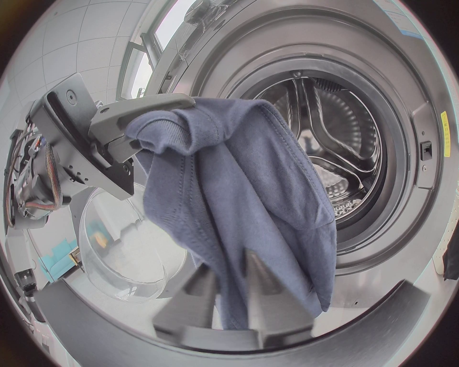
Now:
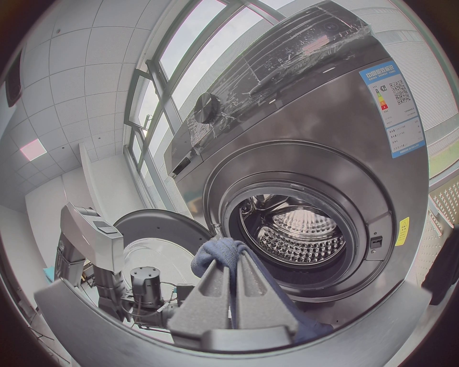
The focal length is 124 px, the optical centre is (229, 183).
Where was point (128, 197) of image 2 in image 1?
hidden
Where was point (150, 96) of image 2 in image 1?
[144, 69]
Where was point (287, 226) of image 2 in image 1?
hidden
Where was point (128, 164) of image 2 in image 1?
hidden
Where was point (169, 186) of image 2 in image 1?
hidden
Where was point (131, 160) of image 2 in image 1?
hidden
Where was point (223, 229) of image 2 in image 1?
hidden
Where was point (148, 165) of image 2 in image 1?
hidden
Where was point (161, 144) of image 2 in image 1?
hidden
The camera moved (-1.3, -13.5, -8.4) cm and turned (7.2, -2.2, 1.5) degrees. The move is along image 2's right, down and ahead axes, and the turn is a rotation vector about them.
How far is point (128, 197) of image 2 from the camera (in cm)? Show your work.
Match in image 1: hidden, so can't triangulate
Depth by eye ~ 297.5 cm
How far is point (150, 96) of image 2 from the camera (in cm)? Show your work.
Match in image 1: (144, 69)
Lens distortion: too large to triangulate
Depth by eye ~ 165.0 cm
